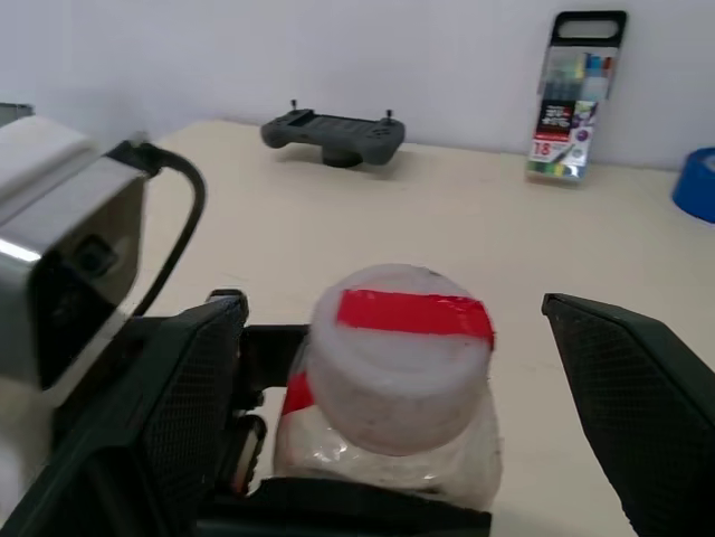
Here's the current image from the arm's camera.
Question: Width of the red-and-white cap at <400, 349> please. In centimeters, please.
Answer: 3.7 cm

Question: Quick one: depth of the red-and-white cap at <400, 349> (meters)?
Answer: 0.088 m

